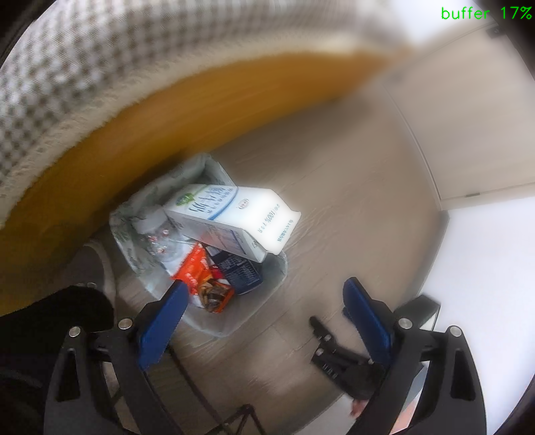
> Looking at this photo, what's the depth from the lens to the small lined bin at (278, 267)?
372 mm
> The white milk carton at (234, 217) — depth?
245 mm
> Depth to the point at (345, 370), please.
155 mm
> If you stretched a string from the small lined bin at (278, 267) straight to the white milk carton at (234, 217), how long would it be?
165 mm
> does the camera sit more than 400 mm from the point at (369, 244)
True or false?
true
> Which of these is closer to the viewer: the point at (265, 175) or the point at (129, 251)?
the point at (129, 251)
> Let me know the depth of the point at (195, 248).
355 mm
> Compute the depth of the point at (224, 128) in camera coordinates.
348 mm
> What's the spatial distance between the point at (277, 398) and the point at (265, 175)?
701 mm
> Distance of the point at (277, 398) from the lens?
501 mm
